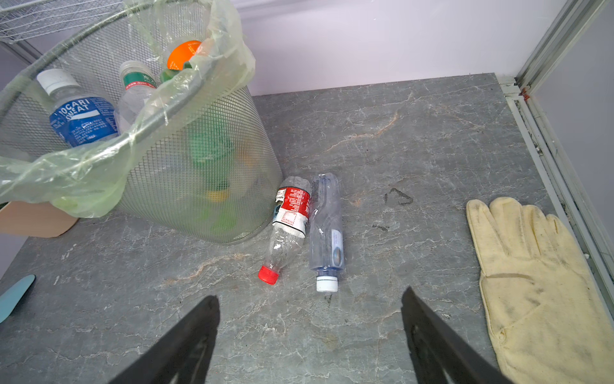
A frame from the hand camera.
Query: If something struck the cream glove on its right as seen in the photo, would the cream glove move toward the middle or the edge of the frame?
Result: The middle.
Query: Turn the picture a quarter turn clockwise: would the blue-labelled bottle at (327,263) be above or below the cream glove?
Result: Above.
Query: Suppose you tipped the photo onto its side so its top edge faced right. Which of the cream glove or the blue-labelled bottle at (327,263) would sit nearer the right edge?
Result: The blue-labelled bottle.
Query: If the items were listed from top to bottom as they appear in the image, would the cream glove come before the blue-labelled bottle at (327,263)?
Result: No.
